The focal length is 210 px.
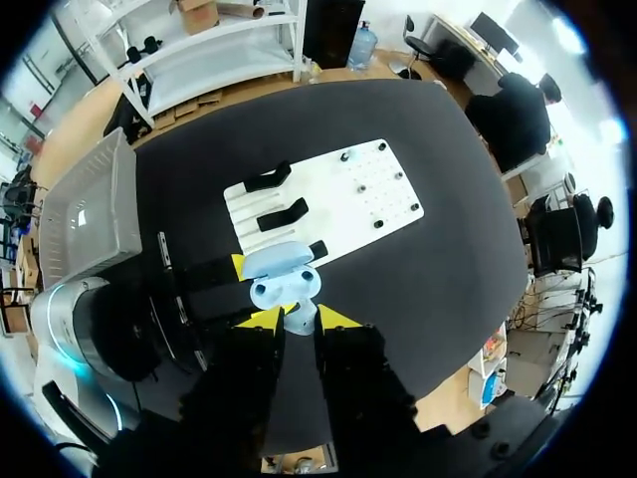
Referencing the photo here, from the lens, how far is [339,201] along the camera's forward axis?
31.4 cm

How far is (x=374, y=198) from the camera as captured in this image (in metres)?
0.321

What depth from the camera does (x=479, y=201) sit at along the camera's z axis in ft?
1.168

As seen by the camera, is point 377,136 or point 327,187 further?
point 377,136

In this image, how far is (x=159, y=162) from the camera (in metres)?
0.308

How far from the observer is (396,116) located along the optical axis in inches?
14.65

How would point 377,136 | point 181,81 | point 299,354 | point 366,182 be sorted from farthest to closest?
point 181,81
point 377,136
point 366,182
point 299,354

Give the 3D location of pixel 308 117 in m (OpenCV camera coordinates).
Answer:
(0.004, -0.212, 0.347)

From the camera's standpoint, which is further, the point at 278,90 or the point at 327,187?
the point at 278,90

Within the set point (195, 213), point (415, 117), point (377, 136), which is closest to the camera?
point (195, 213)

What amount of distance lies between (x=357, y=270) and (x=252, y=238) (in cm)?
16.0

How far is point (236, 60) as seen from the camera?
1.106m

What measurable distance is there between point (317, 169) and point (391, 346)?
0.309m

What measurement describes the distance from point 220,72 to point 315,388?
1.716 m

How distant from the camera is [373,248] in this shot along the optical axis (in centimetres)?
31.0

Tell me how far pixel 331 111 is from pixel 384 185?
0.583ft

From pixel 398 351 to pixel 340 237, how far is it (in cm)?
21.5

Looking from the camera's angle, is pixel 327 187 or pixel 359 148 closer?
pixel 327 187

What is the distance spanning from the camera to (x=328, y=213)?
1.013 ft

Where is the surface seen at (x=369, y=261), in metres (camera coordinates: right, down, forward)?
(0.096, 0.044, 0.306)

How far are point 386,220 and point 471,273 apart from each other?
0.748ft

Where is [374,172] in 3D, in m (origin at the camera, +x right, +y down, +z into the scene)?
(0.115, -0.100, 0.330)

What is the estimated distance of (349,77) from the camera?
1326 millimetres
